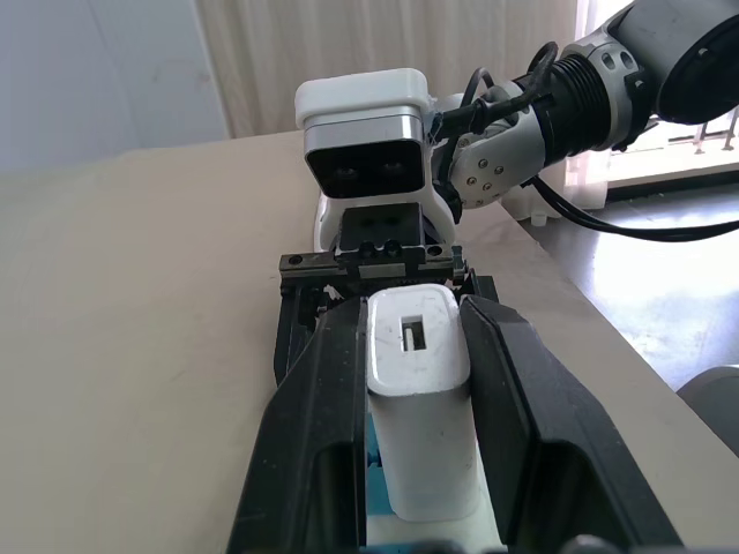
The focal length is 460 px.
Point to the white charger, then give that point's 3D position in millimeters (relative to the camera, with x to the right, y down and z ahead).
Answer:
[418, 382], at (9, 20, 87)

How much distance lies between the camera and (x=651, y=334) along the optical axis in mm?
1291

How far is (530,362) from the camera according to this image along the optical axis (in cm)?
7.2

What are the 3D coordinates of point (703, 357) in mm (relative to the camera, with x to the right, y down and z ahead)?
(886, 207, 1192)

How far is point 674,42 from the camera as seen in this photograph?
0.770 ft

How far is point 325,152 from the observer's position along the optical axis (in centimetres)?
15.3

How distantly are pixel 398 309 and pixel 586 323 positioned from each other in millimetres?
152

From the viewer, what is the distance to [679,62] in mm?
232

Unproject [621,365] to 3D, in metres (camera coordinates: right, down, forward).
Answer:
(0.109, 0.037, 0.195)

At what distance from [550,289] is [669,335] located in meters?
1.283

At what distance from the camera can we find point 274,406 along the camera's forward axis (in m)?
0.067

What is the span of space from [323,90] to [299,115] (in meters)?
0.012

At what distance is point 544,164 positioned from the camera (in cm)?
27.3

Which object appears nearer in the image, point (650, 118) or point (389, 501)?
point (389, 501)

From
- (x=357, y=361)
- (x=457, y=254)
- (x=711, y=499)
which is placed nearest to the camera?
(x=357, y=361)

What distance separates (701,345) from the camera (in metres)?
1.229

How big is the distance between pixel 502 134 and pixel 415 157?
110 mm

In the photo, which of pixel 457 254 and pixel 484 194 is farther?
pixel 484 194
